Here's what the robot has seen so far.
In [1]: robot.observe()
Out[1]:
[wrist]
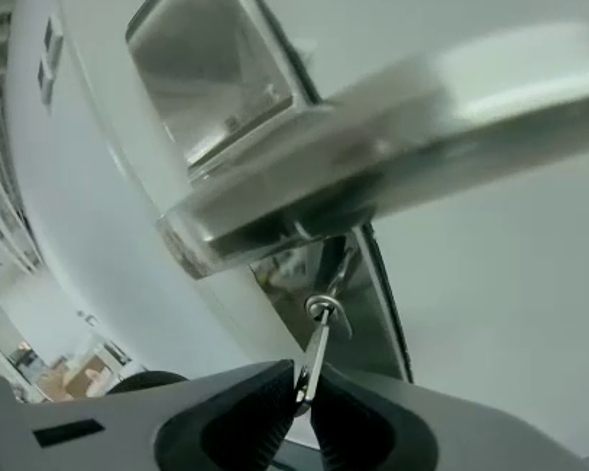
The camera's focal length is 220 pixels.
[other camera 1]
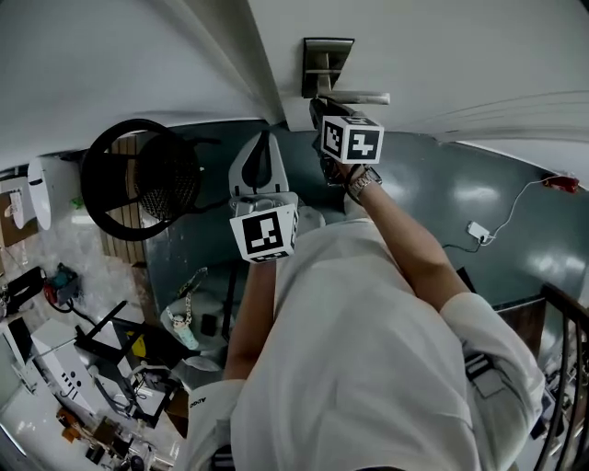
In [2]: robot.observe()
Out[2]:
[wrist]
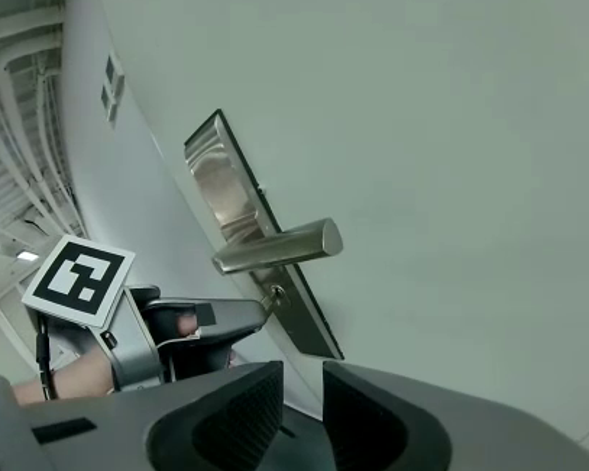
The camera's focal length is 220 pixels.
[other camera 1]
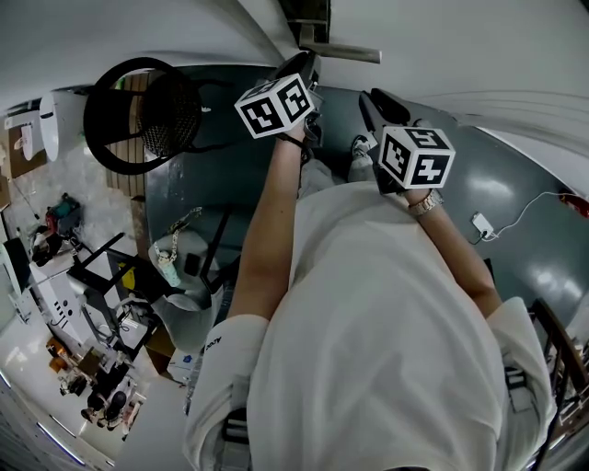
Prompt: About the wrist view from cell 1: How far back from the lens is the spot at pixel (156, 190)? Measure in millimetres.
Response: It's roughly 135 millimetres from the lens.

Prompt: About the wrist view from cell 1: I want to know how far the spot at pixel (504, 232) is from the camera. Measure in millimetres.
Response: It's about 75 millimetres away.

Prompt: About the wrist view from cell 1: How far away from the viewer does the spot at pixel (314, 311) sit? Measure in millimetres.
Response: The depth is 114 millimetres.

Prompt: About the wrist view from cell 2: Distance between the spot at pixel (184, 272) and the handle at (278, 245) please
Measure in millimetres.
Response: About 664 millimetres, straight-line.

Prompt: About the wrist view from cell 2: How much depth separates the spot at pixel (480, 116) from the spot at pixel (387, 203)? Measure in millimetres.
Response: 57 millimetres more distance.

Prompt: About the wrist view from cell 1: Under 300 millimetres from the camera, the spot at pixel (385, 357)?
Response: Yes.

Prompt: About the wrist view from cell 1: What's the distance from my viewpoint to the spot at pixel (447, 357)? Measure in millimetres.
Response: The camera is 116 millimetres from the spot at pixel (447, 357).

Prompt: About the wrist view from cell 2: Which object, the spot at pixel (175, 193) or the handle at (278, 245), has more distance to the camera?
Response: The spot at pixel (175, 193) is more distant.

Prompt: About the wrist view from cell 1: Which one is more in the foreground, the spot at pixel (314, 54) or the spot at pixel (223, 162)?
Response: Pretty sure it's the spot at pixel (314, 54).

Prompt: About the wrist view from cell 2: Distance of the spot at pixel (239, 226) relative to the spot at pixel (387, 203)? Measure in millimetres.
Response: It comes to 152 millimetres.

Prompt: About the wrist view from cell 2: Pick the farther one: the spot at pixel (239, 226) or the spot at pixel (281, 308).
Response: The spot at pixel (281, 308) sits farther back.

